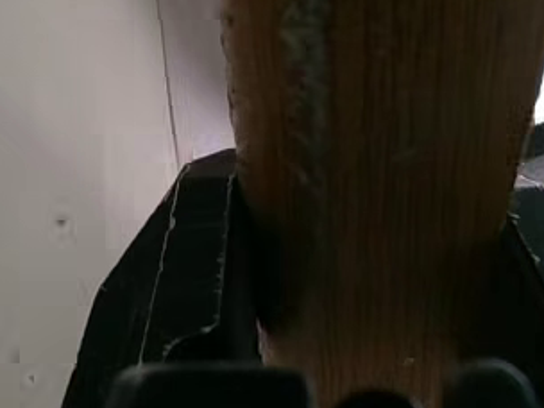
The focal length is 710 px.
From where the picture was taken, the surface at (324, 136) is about 7 cm away.
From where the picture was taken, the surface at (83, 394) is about 6 cm away.
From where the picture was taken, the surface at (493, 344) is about 8 cm away.
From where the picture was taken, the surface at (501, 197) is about 7 cm away.
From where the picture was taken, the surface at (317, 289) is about 8 cm away.
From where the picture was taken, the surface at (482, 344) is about 8 cm away.
